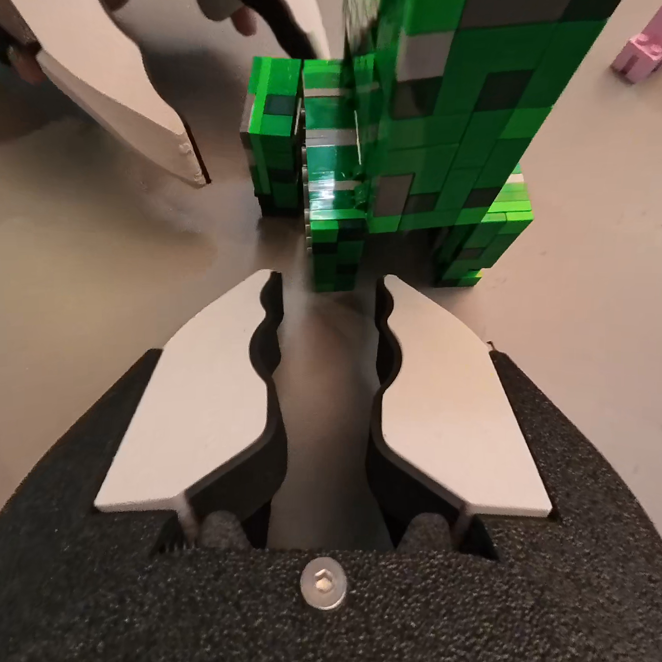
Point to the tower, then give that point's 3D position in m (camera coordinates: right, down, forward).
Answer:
(496,39), at (0.025, -0.044, 0.058)

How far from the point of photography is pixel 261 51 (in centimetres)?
19.1

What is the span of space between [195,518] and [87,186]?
0.535 feet

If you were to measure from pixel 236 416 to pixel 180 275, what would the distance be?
3.94 inches

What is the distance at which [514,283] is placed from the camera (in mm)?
160

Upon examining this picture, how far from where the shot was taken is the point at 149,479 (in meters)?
0.066

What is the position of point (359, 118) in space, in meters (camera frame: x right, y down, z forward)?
(0.008, -0.061, 0.110)

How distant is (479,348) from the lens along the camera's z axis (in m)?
0.094

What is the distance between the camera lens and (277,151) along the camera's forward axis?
0.414ft

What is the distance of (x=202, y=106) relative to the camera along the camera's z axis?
0.181 meters

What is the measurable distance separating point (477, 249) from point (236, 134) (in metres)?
0.122

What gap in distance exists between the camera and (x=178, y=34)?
0.635 feet

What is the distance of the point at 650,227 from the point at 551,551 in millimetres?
168

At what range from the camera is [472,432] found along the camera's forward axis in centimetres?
7.5

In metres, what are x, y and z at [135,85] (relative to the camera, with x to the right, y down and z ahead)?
(-0.060, -0.076, 0.117)
